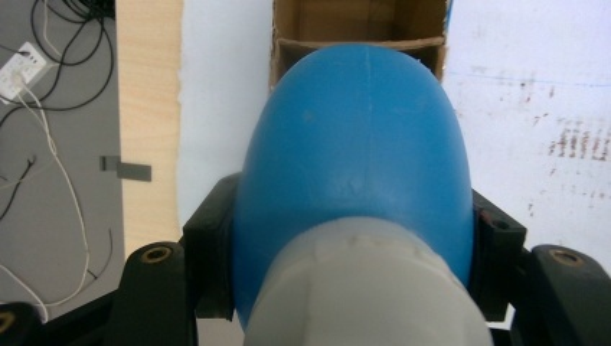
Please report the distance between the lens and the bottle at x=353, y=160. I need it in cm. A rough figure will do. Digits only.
7
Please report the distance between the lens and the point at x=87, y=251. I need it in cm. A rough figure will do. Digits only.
115
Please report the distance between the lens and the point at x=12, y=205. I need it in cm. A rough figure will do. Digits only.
114
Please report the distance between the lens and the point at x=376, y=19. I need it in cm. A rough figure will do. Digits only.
32
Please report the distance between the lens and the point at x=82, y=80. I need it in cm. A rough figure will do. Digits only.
103
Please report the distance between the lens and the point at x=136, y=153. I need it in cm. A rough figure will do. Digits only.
39
